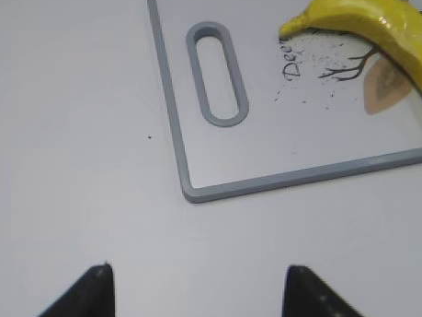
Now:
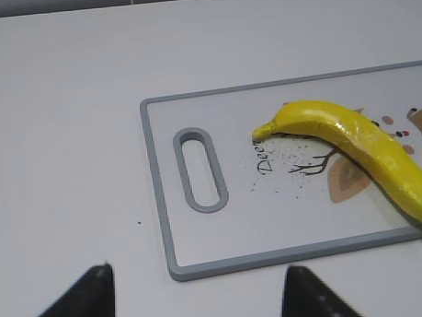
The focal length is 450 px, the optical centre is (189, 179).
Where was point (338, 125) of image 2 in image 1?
[383, 20]
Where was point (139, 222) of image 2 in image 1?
[149, 136]
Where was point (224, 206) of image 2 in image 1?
[244, 119]
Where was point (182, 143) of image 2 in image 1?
[196, 41]
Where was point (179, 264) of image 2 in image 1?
[194, 185]
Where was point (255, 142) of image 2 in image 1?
[281, 40]
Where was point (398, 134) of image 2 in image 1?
out of view
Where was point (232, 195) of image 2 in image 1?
[253, 106]
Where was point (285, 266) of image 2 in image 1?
[309, 187]
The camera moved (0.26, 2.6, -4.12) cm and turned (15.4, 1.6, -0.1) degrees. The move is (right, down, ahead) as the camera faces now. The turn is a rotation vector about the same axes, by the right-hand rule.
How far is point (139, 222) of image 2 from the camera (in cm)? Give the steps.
Match in image 1: (149, 136)
Lens distortion: small
With the camera's turn undone = (149, 136) rotated by (-15.4, -1.6, 0.1) degrees = (136, 258)
Parallax in y = 258 − 222 = 36 px
Pixels from centre = 258 − 179 = 79 px
Depth = (focal length × move down − pixels from centre × move ahead) / parallax = (450 × 2.6 − 79 × (-4.12)) / 36 = (1170 − (-325.48)) / 36 = 1495.48 / 36 = 41.5 cm
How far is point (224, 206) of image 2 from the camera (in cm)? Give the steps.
Match in image 1: (244, 119)
Lens distortion: small
With the camera's turn undone = (244, 119) rotated by (-15.4, -1.6, 0.1) degrees = (231, 241)
Parallax in y = 241 − 206 = 35 px
Pixels from centre = 241 − 179 = 62 px
Depth = (focal length × move down − pixels from centre × move ahead) / parallax = (450 × 2.6 − 62 × (-4.12)) / 35 = (1170 − (-255.44)) / 35 = 1425.44 / 35 = 40.7 cm
